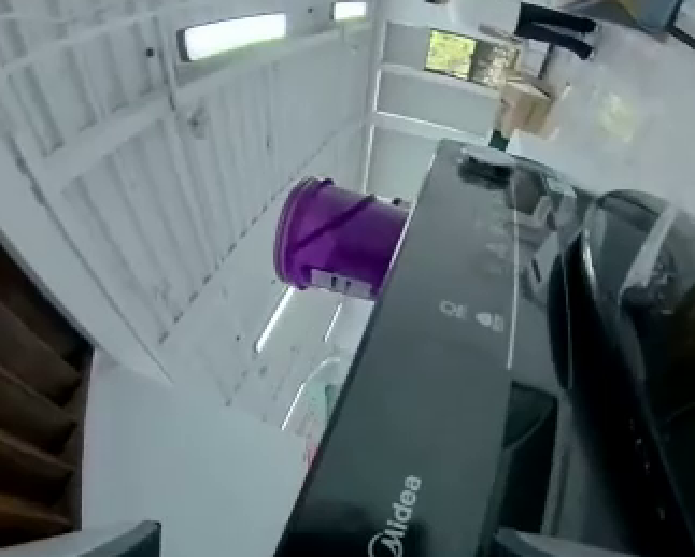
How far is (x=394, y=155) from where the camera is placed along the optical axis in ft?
17.652

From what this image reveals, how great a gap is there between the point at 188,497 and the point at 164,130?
224.5 centimetres

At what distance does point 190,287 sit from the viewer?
8.465 ft

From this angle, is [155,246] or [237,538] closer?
[237,538]

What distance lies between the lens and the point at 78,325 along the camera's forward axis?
4.641 ft

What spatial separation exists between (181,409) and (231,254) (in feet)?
5.791

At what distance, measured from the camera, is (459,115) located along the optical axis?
488.2cm

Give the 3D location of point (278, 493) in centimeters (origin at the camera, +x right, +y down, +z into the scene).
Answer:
(-32.2, 99.6, 127.0)

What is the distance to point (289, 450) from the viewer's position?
1.441 m

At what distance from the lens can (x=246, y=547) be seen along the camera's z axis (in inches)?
42.05

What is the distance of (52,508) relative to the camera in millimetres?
1028

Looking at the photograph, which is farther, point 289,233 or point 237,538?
point 237,538

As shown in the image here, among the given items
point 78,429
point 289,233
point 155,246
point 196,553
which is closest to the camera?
point 289,233

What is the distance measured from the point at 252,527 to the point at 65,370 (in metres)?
1.280

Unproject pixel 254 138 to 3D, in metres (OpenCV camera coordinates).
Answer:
(-0.834, -1.339, 3.032)

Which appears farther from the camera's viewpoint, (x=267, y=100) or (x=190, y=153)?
(x=267, y=100)

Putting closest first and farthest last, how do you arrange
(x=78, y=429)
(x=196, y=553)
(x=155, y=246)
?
(x=196, y=553), (x=78, y=429), (x=155, y=246)

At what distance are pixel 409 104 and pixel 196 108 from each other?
3960mm

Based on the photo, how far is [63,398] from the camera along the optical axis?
1.311 m

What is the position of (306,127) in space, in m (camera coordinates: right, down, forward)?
(-0.459, -1.812, 3.914)

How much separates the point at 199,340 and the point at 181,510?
1.776 m

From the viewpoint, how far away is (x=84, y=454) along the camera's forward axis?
1235 millimetres

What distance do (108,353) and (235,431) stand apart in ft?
3.055
